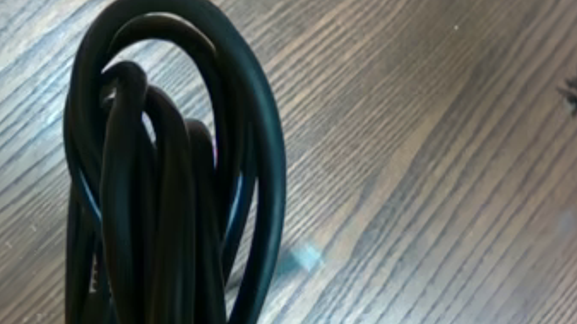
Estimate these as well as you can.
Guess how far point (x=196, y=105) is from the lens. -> ~25.7 cm
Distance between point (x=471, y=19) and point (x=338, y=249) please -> ~13.8 cm
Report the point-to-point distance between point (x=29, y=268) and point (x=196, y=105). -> ~10.5 cm
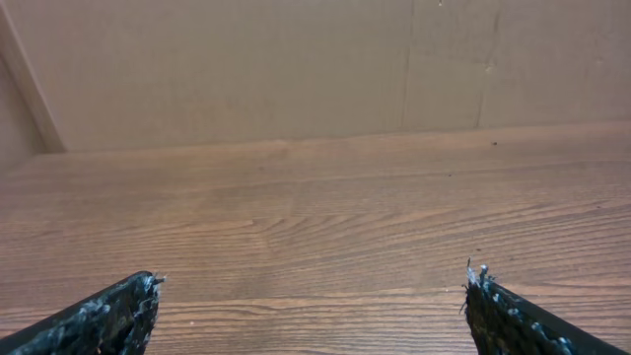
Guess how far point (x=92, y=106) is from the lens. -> ~59.3 cm
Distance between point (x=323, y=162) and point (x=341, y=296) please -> ~27.0 cm
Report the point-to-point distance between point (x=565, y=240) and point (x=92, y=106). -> ~75.9 cm
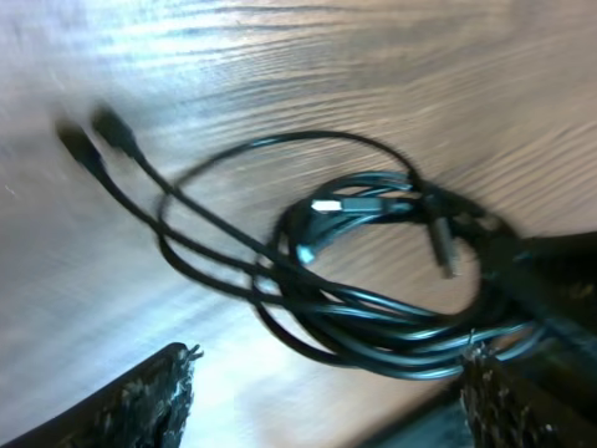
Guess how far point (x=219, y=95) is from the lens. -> ~23.0 cm
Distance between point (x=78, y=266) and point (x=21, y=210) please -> ~3.8 cm
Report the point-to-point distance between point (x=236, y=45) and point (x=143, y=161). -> ~8.1 cm
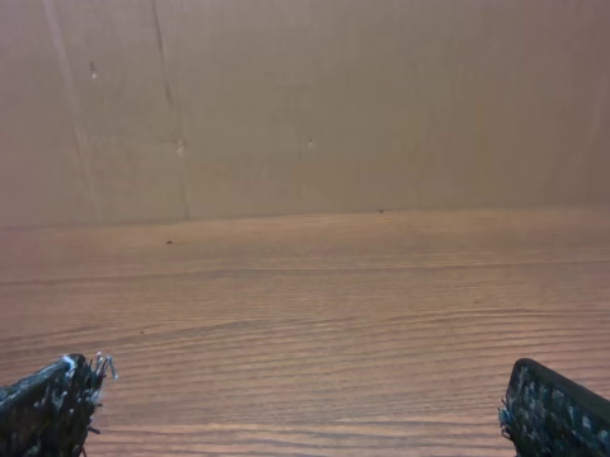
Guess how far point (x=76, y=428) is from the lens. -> ~8.4 cm
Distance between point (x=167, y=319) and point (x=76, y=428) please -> ~35.3 cm
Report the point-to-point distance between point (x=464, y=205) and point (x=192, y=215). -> ~42.2 cm
